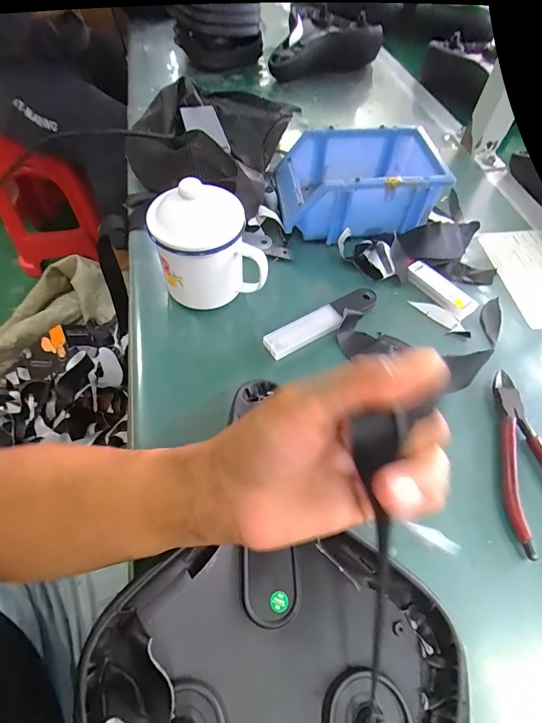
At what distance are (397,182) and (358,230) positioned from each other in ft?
0.219

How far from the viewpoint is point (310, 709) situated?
18.8 centimetres

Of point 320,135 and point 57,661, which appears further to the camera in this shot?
point 320,135

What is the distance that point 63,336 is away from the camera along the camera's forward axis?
27.04 inches

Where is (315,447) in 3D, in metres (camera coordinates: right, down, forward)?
(0.018, 0.035, 0.150)

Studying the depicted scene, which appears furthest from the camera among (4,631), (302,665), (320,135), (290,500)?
(320,135)

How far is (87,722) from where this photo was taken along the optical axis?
0.159 meters

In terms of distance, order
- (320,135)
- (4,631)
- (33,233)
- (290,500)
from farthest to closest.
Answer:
(33,233)
(320,135)
(4,631)
(290,500)

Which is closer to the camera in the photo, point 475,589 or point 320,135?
point 475,589

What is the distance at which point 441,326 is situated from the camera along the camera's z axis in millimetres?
386

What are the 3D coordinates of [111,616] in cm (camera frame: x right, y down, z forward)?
(-7.7, 12.3, 17.8)

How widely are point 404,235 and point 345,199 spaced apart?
0.093m

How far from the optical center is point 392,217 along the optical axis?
0.445 metres

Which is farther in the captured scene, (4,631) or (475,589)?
(4,631)

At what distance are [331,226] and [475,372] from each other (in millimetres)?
224

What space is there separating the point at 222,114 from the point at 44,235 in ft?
3.410

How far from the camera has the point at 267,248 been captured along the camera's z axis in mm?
429

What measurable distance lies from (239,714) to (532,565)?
21.9 cm

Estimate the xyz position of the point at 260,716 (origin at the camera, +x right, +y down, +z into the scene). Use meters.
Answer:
(-0.005, 0.179, 0.185)

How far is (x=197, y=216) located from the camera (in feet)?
1.004

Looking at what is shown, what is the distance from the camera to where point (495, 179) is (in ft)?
1.840

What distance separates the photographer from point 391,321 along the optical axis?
1.263 ft

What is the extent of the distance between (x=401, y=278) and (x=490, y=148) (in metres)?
0.347
